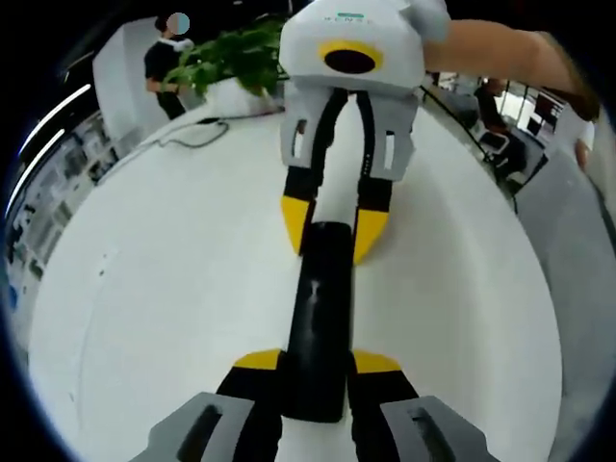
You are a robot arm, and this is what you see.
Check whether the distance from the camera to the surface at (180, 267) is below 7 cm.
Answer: No
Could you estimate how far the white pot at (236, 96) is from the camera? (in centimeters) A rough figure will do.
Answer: Roughly 40 cm
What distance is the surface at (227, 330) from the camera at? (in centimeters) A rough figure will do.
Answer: Roughly 14 cm
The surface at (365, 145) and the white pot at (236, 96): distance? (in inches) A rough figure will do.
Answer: Roughly 20 in
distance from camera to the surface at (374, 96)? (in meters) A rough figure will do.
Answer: Roughly 0.10 m
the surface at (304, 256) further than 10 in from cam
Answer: No
